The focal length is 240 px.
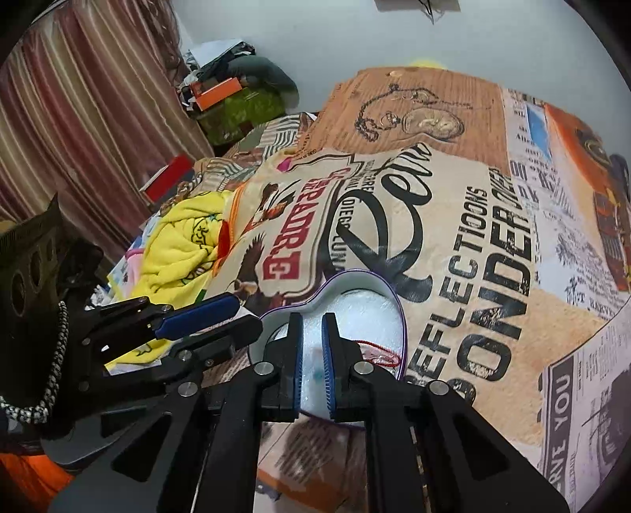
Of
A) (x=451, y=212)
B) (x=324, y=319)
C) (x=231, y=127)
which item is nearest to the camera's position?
(x=324, y=319)

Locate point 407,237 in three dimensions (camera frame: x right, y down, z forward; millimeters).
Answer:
(80, -19, 184)

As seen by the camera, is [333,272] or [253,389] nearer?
[253,389]

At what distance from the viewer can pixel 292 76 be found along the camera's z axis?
127.2 cm

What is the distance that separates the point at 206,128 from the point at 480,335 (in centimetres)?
183.3

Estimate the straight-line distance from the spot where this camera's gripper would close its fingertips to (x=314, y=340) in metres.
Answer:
0.030

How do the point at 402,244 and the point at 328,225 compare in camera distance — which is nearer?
the point at 402,244

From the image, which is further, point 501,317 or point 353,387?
point 501,317

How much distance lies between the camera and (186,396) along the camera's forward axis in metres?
0.062

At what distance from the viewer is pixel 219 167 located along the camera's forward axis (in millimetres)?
828

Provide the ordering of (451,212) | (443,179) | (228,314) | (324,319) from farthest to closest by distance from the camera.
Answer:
1. (443,179)
2. (451,212)
3. (228,314)
4. (324,319)

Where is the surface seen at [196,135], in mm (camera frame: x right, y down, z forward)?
(-816, -919, 1480)

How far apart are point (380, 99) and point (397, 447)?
1.912 feet

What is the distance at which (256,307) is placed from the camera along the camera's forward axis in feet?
0.706

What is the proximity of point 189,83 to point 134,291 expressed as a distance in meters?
1.615

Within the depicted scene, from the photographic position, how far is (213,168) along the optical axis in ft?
2.740

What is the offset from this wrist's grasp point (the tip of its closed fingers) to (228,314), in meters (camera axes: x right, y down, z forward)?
(-0.052, -0.002, 0.021)

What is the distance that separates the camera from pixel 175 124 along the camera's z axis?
1.363m

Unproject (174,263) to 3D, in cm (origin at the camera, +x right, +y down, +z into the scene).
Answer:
(-25.3, 0.4, 41.3)

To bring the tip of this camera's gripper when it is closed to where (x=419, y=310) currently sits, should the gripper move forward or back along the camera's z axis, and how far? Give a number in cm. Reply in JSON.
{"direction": "forward", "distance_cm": 2.9}

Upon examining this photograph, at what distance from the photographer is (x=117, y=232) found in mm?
1327

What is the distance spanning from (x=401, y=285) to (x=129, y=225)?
180.5 cm

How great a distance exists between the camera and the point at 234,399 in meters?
0.063

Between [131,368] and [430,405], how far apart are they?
1.742 ft

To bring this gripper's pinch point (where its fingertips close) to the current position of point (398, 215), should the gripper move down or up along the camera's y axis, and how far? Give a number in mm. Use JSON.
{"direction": "up", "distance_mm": 76}

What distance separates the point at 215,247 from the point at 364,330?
376 mm

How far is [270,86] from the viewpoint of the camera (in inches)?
51.56
